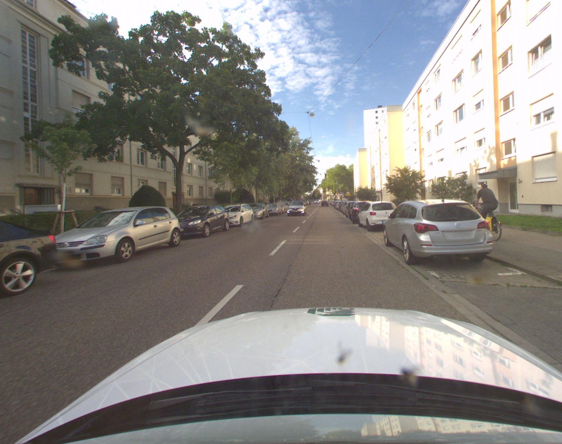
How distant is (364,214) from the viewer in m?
14.7

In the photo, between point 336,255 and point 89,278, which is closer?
point 89,278

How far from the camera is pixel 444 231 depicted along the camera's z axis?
5490mm

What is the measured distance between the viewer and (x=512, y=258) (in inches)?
234

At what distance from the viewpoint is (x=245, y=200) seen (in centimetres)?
4930

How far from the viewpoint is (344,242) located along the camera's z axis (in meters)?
10.4

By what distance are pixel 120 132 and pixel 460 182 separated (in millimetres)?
22925

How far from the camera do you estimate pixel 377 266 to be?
20.8ft

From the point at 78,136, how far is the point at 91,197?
13.9m

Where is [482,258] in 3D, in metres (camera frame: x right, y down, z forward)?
(4.57, 0.84, 5.95)

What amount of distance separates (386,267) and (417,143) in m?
34.4

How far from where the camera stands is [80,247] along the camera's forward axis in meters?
7.76

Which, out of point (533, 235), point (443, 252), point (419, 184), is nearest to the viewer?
point (443, 252)

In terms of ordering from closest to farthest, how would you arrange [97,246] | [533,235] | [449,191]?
[97,246]
[533,235]
[449,191]

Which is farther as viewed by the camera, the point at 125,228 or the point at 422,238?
the point at 125,228

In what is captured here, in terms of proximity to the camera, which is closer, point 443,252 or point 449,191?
point 443,252

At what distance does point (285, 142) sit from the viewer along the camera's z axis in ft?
63.8

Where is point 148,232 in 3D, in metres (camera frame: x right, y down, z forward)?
(-3.85, 0.28, 9.44)

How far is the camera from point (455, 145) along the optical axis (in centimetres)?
2279

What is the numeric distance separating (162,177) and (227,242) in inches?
1065

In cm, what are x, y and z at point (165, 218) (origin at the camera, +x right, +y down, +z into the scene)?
(-383, -15, 1066)

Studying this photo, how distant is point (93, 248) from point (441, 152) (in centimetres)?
2897

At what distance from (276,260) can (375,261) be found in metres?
2.52
